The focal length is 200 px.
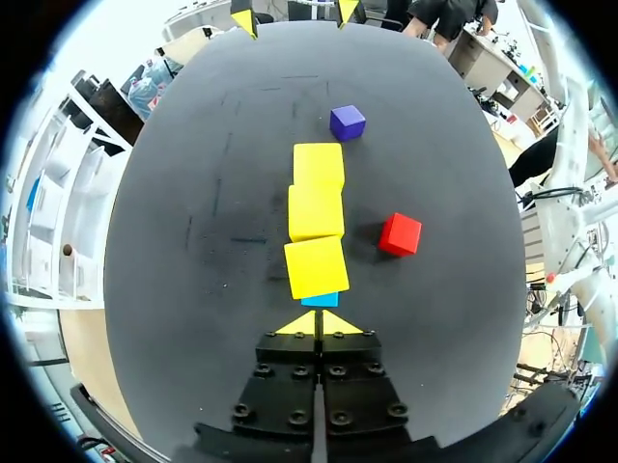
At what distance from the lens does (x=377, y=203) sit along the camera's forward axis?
212 millimetres

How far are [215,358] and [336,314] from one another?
142 mm

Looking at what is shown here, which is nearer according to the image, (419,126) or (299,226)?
(299,226)

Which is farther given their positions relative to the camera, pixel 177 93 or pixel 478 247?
pixel 177 93

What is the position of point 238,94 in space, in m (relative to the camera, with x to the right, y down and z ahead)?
(-0.127, -0.225, 0.246)

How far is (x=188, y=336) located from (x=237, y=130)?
0.858 ft

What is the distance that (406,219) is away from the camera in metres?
0.18

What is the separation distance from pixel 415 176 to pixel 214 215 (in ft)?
0.79

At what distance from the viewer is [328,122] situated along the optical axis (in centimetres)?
23.4

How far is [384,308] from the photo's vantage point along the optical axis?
7.45 inches

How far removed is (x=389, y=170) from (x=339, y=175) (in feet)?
0.43

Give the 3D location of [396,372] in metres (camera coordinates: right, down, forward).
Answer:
(0.085, 0.150, 0.174)

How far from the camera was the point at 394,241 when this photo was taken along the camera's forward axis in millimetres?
173

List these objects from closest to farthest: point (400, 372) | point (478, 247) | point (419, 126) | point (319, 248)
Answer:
point (319, 248)
point (400, 372)
point (478, 247)
point (419, 126)

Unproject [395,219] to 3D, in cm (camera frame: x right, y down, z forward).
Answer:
(7.1, -1.5, 17.7)

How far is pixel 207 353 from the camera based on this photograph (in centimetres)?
17.2

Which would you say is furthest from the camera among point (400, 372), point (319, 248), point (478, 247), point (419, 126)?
point (419, 126)

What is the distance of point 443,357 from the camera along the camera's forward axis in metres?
0.18

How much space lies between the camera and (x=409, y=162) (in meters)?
0.23

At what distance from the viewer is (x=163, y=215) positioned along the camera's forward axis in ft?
0.66

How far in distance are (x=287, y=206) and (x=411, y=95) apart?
28.8 cm

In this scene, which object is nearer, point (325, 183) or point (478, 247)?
point (325, 183)

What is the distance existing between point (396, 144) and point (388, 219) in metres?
0.11
